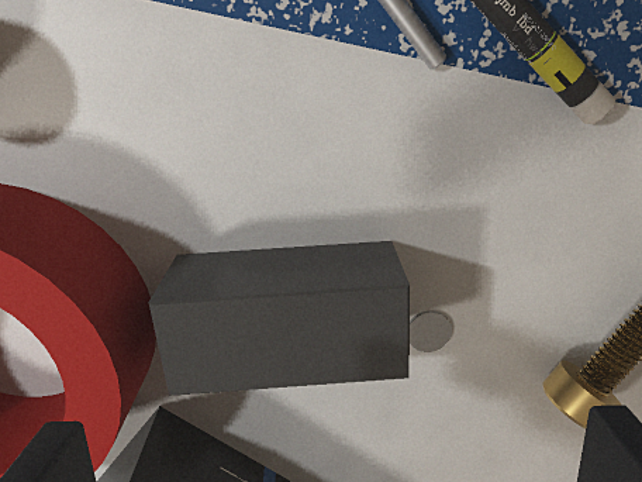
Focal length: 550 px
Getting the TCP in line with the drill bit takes 2.2cm to the right and 9.3cm up.
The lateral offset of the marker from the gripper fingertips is 6.3cm to the right.
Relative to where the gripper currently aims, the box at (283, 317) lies 1.7cm to the left and 0.1cm up.
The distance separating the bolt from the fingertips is 15.7cm.
